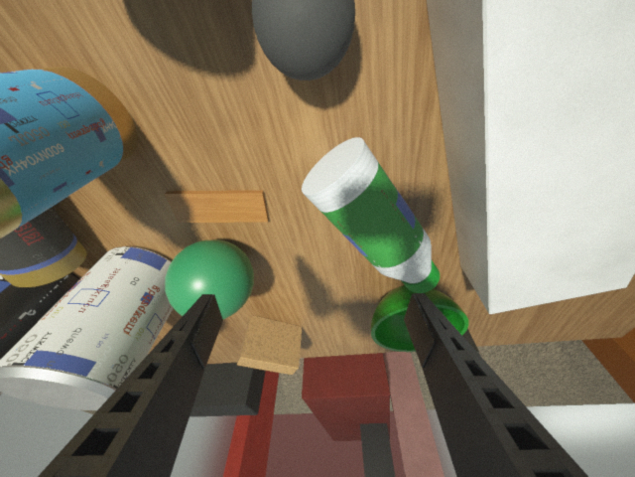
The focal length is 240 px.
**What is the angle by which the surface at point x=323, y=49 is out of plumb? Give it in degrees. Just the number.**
54

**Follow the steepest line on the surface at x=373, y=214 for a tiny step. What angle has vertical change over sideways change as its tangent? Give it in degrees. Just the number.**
18

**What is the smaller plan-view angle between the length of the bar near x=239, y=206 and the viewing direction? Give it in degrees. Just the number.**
87

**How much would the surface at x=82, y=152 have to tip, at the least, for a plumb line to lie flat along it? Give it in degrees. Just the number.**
0

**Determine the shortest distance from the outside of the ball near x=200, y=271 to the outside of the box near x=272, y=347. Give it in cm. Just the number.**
7

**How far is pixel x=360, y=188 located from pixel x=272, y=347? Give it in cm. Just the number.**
22

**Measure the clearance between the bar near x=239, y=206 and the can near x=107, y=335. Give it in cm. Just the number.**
5

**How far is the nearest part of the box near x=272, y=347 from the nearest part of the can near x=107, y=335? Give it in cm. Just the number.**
8

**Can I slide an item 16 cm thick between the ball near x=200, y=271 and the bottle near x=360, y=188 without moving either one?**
no

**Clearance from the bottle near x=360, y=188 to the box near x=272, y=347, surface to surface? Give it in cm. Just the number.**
15

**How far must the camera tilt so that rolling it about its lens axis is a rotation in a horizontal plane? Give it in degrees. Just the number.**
41

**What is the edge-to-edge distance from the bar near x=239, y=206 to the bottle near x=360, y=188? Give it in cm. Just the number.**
4

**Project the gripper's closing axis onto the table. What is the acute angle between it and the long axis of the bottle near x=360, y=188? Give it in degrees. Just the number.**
50

